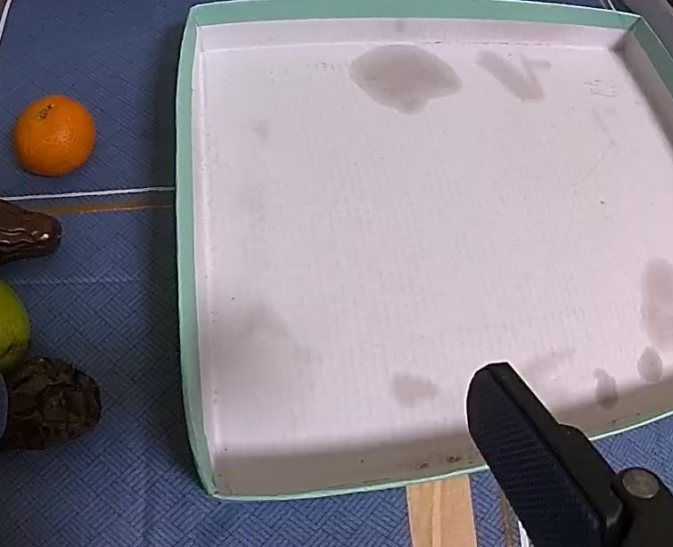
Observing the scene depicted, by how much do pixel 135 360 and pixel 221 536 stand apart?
76mm

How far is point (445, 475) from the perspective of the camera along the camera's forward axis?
19.0cm

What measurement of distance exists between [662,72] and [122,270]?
0.333 meters

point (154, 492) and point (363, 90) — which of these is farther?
point (363, 90)

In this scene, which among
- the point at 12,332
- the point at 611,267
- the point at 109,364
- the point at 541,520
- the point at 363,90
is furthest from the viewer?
the point at 363,90

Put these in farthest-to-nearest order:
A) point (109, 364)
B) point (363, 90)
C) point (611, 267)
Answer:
point (363, 90)
point (611, 267)
point (109, 364)

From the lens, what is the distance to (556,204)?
25.5cm

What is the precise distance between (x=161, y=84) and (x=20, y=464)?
196 millimetres

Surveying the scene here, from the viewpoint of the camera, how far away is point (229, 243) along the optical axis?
226mm

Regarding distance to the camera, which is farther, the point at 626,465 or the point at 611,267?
the point at 611,267

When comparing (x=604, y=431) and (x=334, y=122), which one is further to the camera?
(x=334, y=122)

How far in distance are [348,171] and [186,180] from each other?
0.078 meters

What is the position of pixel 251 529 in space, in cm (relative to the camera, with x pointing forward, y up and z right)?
(18.1, -9.3, -2.7)

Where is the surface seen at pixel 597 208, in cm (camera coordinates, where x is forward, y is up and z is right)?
(25.9, 2.9, 13.6)

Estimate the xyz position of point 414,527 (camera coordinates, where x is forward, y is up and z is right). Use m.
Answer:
(0.189, -0.095, 0.032)

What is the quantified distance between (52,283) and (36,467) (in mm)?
78

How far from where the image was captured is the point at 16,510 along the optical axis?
16.7 cm

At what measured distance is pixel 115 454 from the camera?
0.605 ft

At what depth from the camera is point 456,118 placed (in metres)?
0.271

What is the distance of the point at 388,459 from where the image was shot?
0.199 m

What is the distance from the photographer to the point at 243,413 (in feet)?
0.651

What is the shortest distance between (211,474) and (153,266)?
0.302ft

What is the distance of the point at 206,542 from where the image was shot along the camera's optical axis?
0.177 metres
